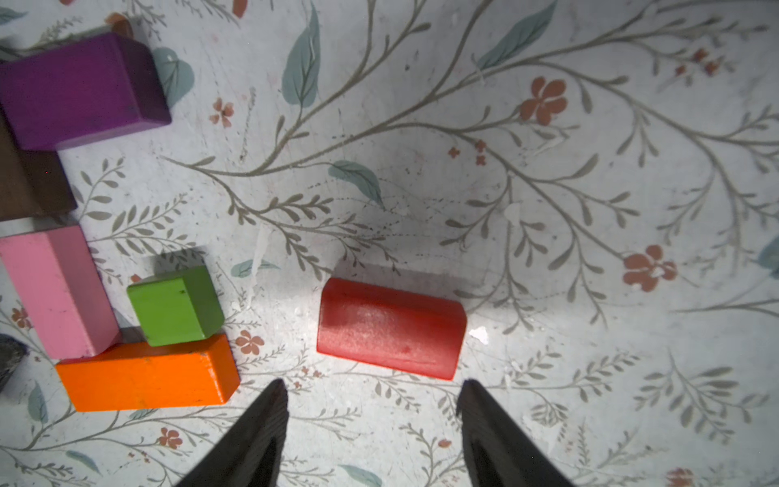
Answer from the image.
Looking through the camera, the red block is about 11 cm away.
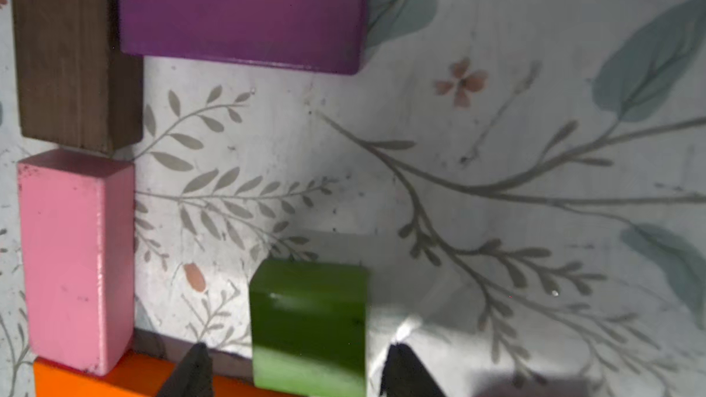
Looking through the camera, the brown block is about 10 cm away.
